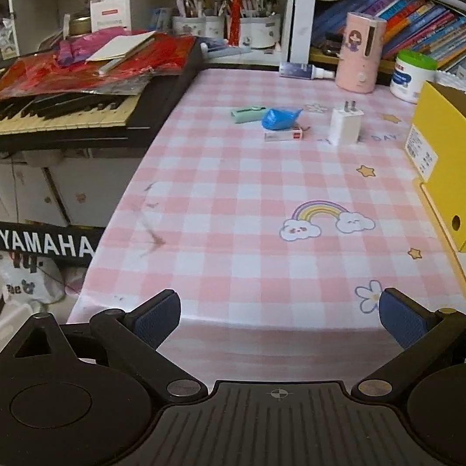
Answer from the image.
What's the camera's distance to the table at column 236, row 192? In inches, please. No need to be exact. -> The table at column 236, row 192 sits about 15 in away.
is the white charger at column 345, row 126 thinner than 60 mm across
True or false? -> true
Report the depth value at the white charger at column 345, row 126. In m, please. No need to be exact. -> It's 0.45 m away.
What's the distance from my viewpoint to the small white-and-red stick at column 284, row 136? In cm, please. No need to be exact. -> Around 46 cm.
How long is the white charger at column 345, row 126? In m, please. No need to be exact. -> It's 0.07 m long.
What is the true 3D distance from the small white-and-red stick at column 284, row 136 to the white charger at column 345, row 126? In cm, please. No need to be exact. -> Around 9 cm, point to point.
